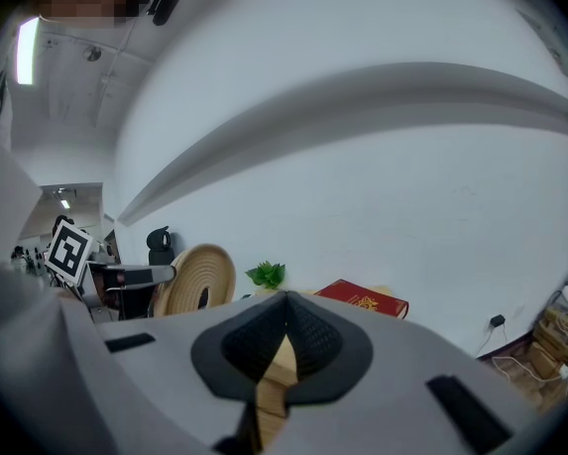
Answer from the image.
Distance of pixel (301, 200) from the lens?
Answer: Somewhere near 60.9cm.
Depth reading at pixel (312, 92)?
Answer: I'd estimate 41.2cm.
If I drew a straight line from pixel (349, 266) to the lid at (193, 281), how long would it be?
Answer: Approximately 54.0cm.
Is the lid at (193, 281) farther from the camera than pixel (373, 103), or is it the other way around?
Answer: That's pixel (373, 103).
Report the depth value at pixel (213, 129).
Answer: 53.9cm.
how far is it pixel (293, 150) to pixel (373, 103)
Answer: Best guess: 38.2cm.
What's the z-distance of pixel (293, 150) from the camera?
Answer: The camera is 58.8cm from pixel (293, 150).
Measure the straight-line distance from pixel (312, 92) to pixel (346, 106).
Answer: My estimate is 16.0cm.
